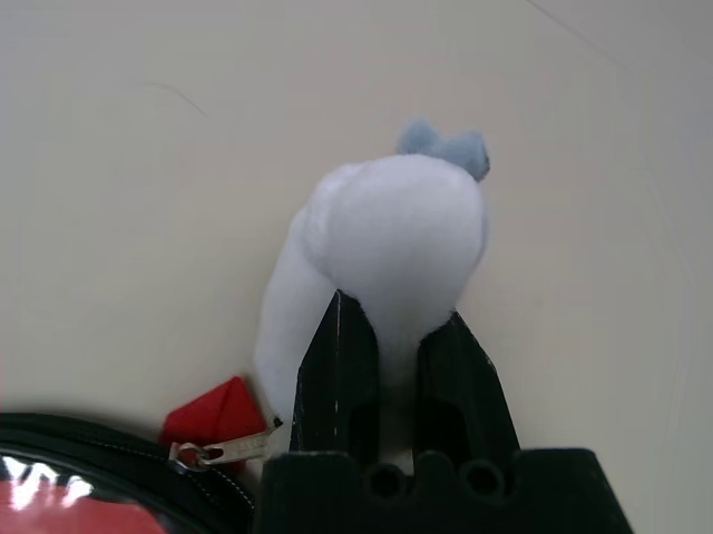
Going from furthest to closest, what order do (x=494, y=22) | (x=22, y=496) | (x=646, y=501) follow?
(x=494, y=22), (x=646, y=501), (x=22, y=496)

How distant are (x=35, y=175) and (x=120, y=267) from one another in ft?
0.13

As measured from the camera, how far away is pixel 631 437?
157 millimetres

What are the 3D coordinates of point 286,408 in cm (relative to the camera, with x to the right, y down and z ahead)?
(-1.8, 4.1, 12.5)

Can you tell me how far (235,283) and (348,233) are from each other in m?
0.05

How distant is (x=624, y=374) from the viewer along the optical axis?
16.6cm

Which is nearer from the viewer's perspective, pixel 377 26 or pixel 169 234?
pixel 169 234

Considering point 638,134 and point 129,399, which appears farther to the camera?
point 638,134

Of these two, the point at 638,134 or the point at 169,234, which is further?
the point at 638,134

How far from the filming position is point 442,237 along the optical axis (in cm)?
10.7

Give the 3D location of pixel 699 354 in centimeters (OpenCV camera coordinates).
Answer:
(14.3, 3.6, 17.8)

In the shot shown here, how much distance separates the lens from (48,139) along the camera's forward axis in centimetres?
13.8

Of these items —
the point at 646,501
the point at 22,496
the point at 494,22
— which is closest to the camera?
the point at 22,496

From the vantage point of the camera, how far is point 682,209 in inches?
8.11

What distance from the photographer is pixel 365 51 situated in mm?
186

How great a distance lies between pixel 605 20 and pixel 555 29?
0.04m

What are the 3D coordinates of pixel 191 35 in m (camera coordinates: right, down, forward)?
(-0.061, -0.088, 0.166)

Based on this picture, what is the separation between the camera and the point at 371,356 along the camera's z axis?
96 mm

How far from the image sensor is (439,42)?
20.0cm

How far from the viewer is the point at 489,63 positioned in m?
0.20

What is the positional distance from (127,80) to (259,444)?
13.0cm

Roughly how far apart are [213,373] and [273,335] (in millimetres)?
21
